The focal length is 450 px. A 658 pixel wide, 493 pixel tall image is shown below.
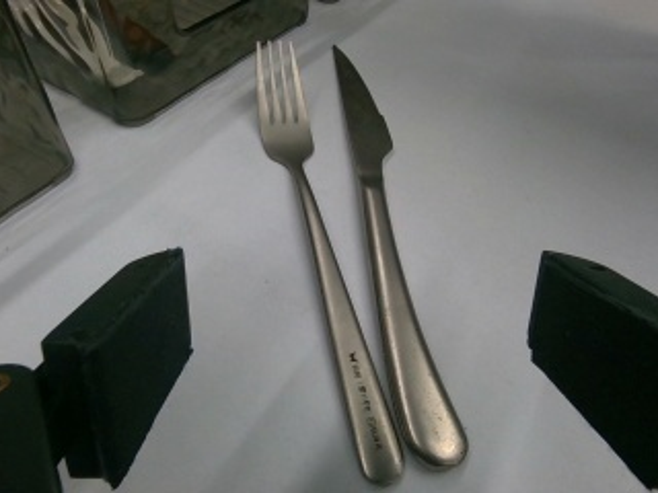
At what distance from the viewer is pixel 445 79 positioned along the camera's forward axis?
261 millimetres

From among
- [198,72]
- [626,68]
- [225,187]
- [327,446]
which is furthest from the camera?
[626,68]

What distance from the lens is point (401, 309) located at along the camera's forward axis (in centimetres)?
15.8

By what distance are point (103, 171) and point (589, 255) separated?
0.208 meters

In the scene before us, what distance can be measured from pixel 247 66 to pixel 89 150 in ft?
0.322

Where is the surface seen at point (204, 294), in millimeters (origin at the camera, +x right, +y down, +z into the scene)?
(-44, 17, 157)

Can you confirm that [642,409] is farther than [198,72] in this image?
No

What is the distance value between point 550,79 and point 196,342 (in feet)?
0.849

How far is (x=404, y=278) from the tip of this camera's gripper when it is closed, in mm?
58

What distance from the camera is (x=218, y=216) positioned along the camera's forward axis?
0.180m

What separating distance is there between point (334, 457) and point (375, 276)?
0.064m

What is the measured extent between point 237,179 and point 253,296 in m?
0.059

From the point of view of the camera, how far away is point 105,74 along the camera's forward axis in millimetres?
185

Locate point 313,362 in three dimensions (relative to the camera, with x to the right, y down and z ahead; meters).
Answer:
(-0.005, 0.038, 0.146)

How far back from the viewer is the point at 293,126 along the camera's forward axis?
21.2 centimetres

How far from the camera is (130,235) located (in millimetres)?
169

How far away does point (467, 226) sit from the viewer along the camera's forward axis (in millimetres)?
191

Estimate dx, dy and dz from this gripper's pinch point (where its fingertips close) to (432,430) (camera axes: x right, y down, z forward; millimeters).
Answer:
(23, 47, 19)

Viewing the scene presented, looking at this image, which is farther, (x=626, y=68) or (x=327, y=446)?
(x=626, y=68)

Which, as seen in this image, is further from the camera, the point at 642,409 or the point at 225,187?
the point at 225,187

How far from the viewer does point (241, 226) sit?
177 mm

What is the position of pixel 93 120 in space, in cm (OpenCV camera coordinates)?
(-11.0, -5.9, 20.6)

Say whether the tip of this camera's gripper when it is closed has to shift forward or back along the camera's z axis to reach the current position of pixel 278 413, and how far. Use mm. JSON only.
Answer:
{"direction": "forward", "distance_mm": 21}

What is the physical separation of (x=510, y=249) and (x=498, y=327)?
0.039 metres

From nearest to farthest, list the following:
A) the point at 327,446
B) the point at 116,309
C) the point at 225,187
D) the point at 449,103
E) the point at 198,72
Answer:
the point at 116,309
the point at 327,446
the point at 225,187
the point at 198,72
the point at 449,103

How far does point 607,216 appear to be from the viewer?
0.673ft

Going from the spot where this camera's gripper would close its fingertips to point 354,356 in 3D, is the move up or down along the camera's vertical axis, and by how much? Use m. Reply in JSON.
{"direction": "down", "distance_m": 0.028}
